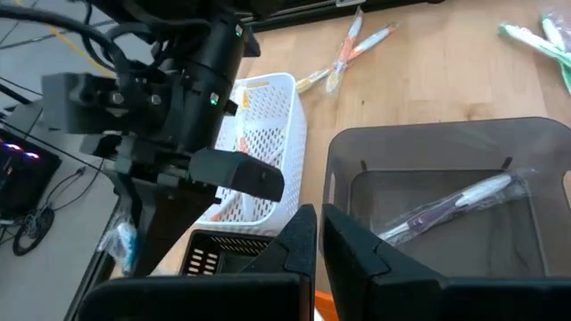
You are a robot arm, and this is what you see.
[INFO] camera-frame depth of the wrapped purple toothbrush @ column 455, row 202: 27.2 cm
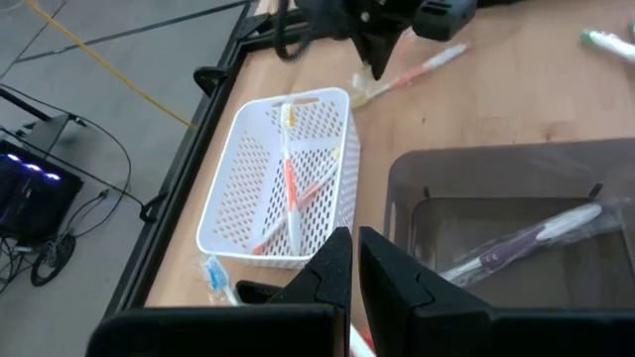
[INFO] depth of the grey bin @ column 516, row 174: 27.5 cm
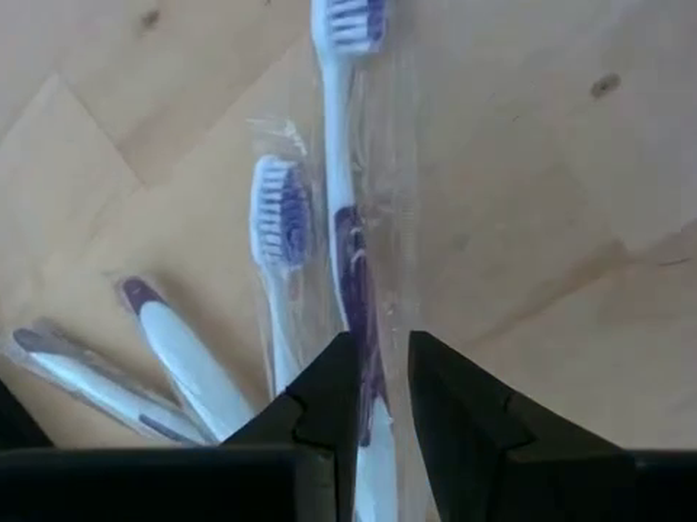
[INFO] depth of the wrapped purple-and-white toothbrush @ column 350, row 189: 12.0 cm
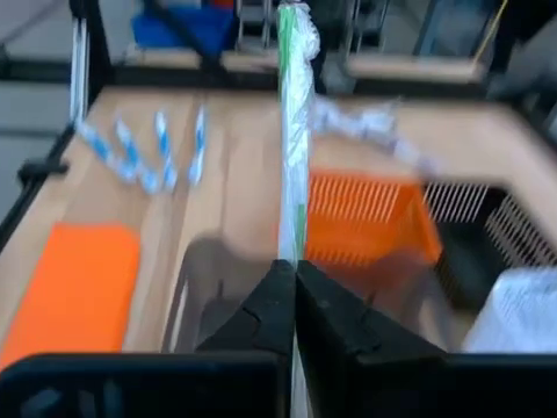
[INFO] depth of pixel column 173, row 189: 46.1 cm
